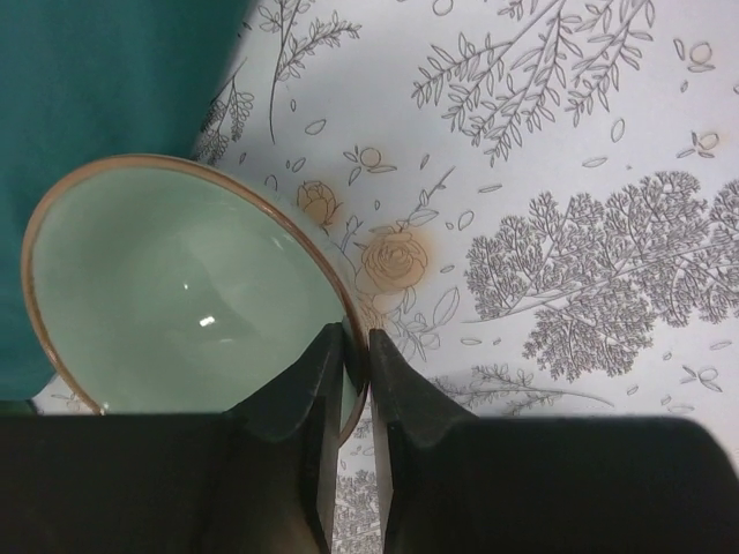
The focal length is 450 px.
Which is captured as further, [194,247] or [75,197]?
[194,247]

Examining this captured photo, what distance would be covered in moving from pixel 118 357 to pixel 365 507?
6.65 inches

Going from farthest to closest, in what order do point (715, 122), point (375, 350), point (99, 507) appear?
point (715, 122) → point (375, 350) → point (99, 507)

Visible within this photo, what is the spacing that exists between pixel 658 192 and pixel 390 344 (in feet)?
0.382

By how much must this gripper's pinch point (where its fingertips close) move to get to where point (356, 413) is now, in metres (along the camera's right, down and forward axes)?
(0.000, 0.025, -0.004)

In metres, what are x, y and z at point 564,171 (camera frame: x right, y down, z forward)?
(0.074, -0.040, 0.163)

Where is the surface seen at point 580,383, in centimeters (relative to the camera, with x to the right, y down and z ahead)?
(9.9, 4.6, 20.3)

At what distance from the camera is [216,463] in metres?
0.035

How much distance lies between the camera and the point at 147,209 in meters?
0.140

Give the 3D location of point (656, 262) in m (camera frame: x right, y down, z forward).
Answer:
(0.114, -0.007, 0.172)

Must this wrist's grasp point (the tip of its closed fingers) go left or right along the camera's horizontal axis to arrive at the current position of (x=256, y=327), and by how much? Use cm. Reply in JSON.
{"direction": "left", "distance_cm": 4.2}

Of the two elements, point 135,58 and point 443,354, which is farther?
point 443,354

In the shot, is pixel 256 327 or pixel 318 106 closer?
pixel 318 106

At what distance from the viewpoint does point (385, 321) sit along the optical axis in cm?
20.4

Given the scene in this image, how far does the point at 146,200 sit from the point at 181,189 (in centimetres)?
1.3

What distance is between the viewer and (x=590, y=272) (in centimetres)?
17.8

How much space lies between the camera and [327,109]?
166mm

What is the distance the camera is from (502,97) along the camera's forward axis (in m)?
0.155

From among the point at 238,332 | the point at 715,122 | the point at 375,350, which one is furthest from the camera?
the point at 238,332

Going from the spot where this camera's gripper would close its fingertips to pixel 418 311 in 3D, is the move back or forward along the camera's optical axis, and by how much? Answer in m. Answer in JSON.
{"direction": "forward", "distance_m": 0.049}

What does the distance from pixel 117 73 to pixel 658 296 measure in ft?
0.691

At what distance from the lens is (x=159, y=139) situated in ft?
0.519

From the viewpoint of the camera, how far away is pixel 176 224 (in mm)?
151

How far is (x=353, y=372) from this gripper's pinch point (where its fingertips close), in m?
0.014

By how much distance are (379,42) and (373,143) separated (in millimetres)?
34

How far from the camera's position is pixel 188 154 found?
17.2 cm

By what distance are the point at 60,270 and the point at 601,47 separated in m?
0.188
